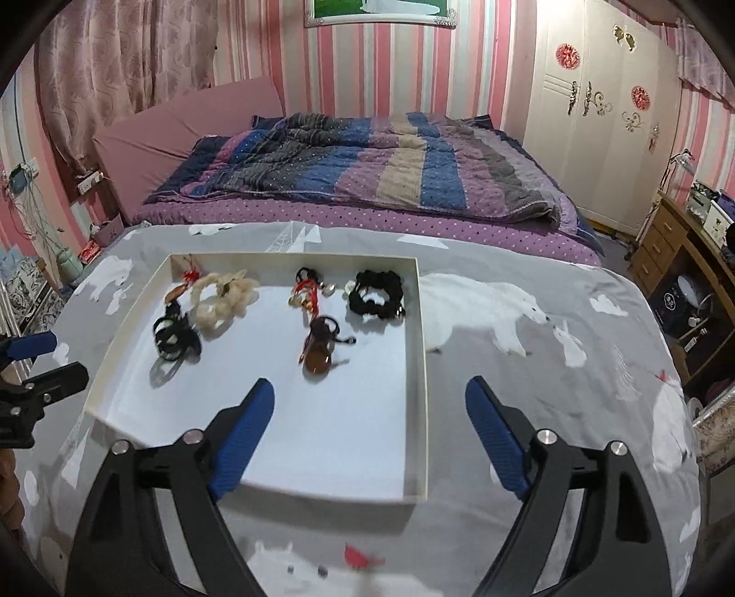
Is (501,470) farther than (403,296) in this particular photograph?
No

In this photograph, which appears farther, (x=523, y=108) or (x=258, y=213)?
(x=523, y=108)

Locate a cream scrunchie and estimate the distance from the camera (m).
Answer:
(221, 299), 0.285 m

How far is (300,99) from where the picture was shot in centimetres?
225.6

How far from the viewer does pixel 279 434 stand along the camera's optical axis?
0.208 m

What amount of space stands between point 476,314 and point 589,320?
16.8 centimetres

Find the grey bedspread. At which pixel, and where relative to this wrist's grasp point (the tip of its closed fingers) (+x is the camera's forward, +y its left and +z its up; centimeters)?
(528, 368), offset (11.7, -16.1, -3.0)

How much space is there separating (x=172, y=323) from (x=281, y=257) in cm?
14.5

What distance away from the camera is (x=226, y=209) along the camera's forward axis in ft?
3.396

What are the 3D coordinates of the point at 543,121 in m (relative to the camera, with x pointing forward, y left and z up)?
(1.499, -1.324, 1.361)

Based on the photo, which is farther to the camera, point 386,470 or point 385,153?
point 385,153

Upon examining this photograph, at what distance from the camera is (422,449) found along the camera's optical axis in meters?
0.179

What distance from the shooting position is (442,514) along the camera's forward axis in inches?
6.43

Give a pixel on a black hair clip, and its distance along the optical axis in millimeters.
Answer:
(177, 340), 232 millimeters

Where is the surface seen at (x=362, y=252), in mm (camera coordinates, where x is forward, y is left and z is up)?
(363, 7, 64)

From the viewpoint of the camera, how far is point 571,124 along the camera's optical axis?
142.2cm

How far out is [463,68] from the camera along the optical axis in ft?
5.834

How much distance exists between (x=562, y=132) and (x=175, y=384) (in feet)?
8.320

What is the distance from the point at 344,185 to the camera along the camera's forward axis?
100.3cm

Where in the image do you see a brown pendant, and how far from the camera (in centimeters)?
(319, 358), 25.0 centimeters

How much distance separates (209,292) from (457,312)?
297 millimetres

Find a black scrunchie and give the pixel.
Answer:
(377, 294)

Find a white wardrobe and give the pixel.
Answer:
(597,115)
